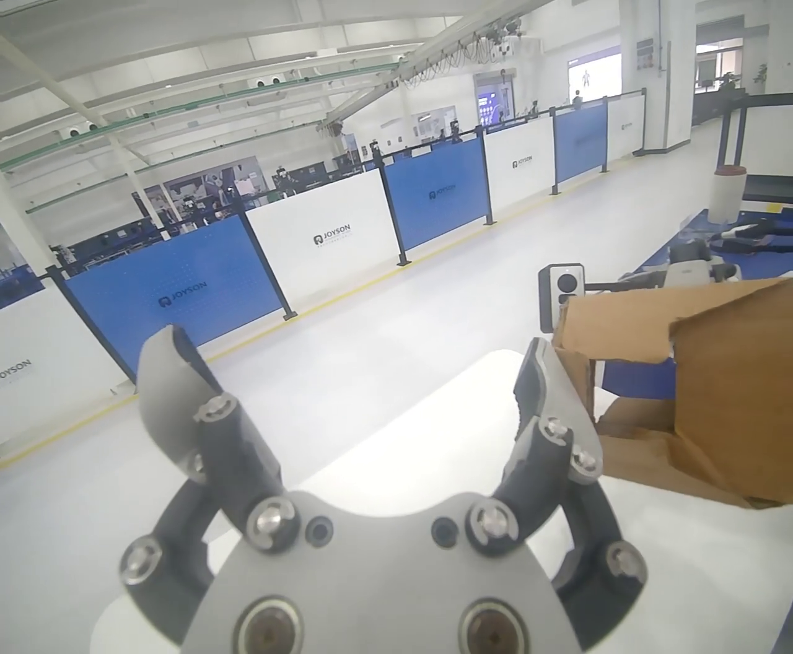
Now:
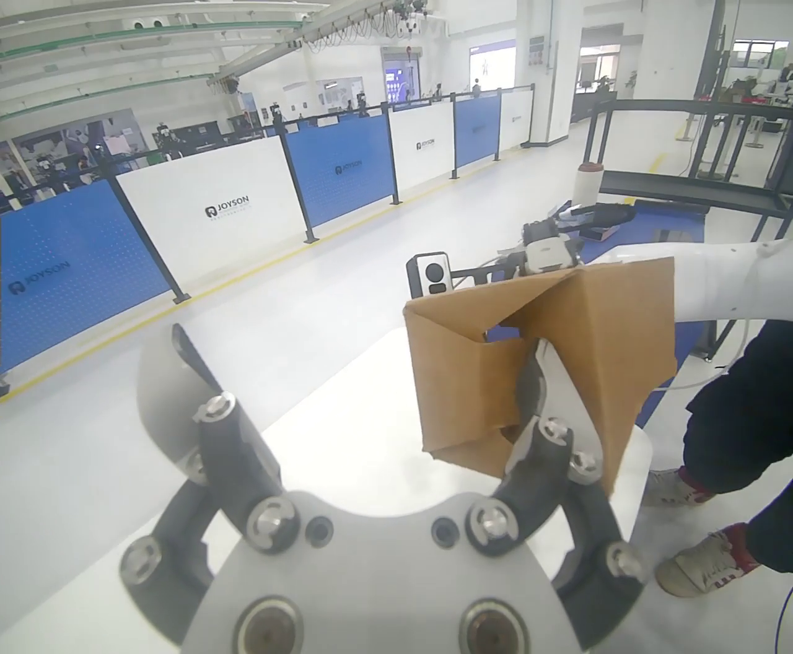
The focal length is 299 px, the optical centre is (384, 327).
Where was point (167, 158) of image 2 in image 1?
[283, 196]
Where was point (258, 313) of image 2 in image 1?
[353, 331]
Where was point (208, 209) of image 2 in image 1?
[316, 238]
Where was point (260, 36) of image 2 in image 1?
[361, 81]
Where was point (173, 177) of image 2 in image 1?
[288, 211]
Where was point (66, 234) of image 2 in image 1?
[205, 260]
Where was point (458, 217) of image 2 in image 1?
[561, 234]
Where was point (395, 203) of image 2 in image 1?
[489, 223]
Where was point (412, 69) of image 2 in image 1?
[507, 90]
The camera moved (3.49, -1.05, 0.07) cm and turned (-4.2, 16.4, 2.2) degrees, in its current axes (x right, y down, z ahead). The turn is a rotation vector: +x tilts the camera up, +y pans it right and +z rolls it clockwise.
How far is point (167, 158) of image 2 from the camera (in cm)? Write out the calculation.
Same point in image 1: (283, 196)
Lens distortion: too large to triangulate
Depth ≈ 234.4 cm
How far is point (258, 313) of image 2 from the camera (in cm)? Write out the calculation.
Same point in image 1: (353, 331)
Lens distortion: small
Corrected for the turn = (353, 331) rotated by (4.2, -16.4, -2.2) degrees = (261, 311)
Parallax in x = 261 - 258 = 3 px, too small to triangulate
Depth ≈ 234.5 cm
